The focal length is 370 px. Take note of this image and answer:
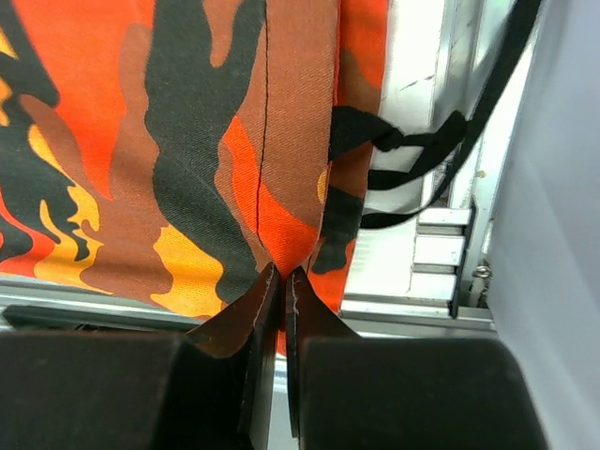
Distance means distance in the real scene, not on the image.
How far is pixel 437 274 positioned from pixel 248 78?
15.7 centimetres

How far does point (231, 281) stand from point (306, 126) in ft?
0.287

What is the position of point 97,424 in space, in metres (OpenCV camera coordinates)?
(-0.017, 0.016, 0.030)

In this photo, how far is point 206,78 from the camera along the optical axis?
131mm

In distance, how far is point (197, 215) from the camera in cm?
16.1

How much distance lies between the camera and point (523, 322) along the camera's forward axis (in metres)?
0.193

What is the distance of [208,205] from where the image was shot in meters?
0.158

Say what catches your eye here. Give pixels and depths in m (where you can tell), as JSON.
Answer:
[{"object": "trousers", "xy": [187, 141], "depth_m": 0.145}, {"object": "metal rail", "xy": [450, 235], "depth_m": 0.202}, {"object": "black cord", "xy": [412, 141]}]

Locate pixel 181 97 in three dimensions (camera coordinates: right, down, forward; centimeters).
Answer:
(-4.5, -5.0, 13.7)

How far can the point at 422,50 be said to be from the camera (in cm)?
13.2

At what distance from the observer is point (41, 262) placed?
0.204 meters

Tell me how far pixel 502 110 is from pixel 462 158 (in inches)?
1.23

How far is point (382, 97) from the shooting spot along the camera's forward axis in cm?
14.5

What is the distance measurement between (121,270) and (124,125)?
8.0 cm

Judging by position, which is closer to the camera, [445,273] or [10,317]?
[445,273]

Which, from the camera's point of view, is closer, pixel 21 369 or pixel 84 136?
pixel 21 369

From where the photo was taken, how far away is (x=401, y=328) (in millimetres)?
238

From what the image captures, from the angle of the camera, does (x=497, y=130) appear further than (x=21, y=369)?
Yes
